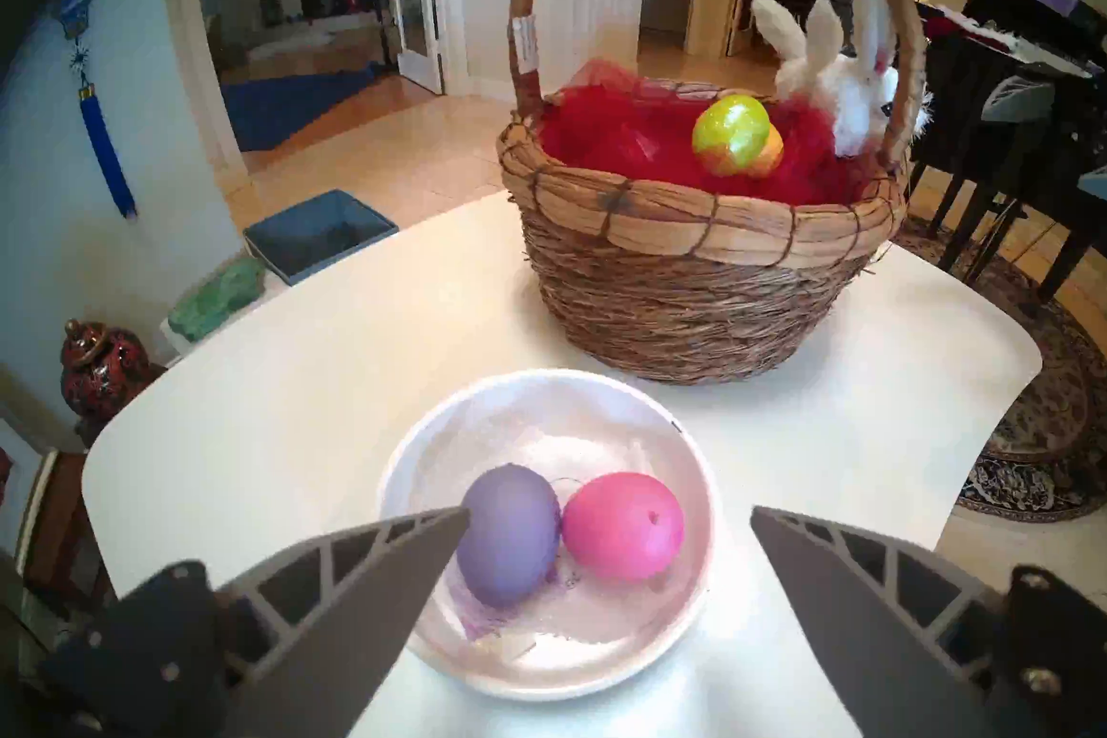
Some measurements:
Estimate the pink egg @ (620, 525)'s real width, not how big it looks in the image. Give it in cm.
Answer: 4.6 cm
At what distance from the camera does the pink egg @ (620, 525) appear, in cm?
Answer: 16.1 cm
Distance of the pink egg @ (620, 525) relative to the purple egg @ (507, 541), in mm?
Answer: 42 mm
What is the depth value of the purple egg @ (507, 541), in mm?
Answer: 166 mm
